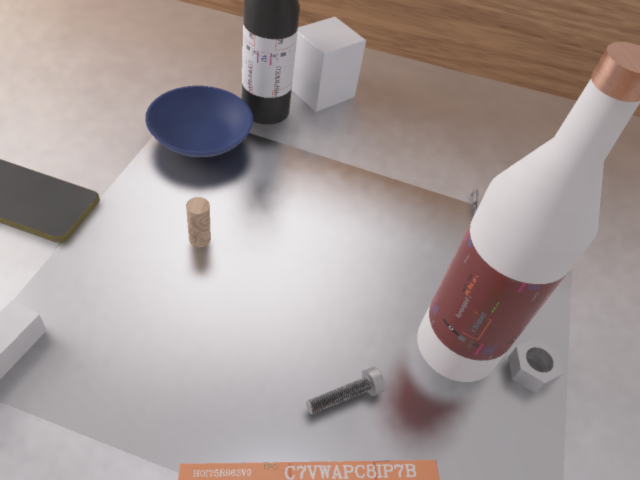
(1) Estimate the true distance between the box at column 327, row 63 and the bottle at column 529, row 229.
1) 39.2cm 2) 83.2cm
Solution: 1
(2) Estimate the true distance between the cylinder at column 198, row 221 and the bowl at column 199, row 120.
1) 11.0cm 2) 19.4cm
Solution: 2
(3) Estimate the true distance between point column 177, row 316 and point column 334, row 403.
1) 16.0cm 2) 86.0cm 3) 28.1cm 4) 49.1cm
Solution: 1
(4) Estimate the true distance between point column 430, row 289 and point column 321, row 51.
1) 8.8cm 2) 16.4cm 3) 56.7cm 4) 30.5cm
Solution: 4
